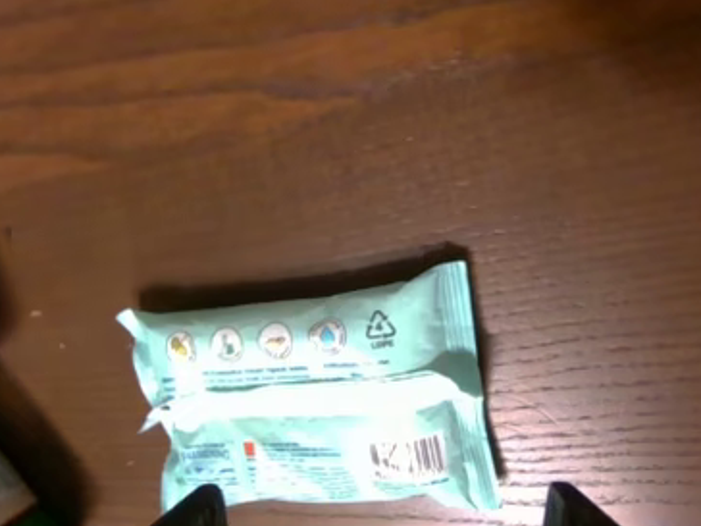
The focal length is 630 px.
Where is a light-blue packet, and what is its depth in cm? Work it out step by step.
Pixel: (312, 394)
Edge pixels: (293, 302), (321, 502)
Apparent span = sqrt((321 - 293)^2 + (502 - 302)^2) = 202 px
Real span ≈ 7.3 cm
Depth = focal length * real span / apparent span = 630 * 7.3 / 202 = 22.8 cm
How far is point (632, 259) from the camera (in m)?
0.190
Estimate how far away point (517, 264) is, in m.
0.201
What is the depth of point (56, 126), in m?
0.238
